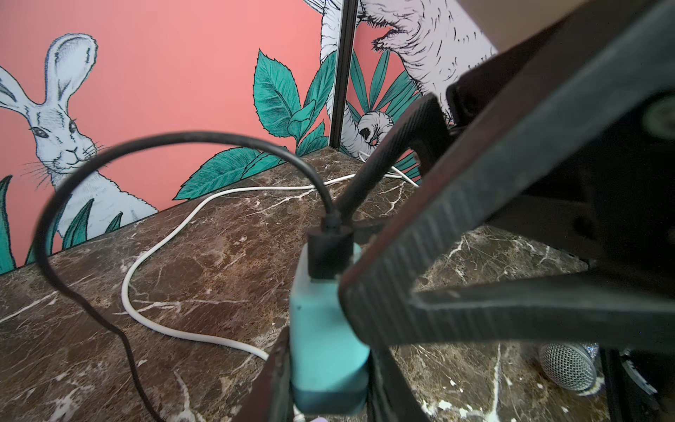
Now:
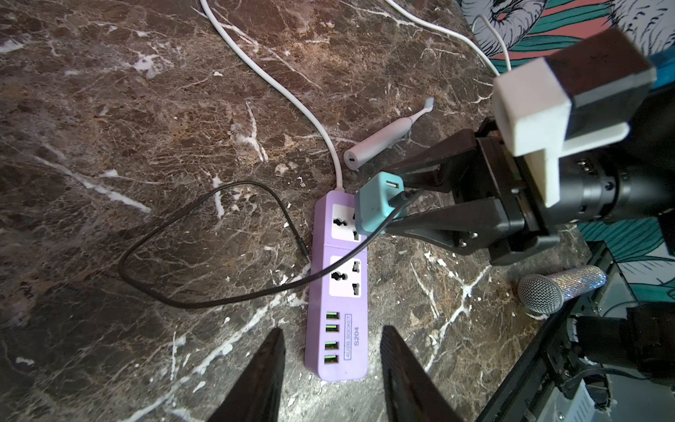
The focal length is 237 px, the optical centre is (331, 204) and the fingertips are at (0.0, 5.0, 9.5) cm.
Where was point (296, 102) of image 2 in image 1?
[218, 340]
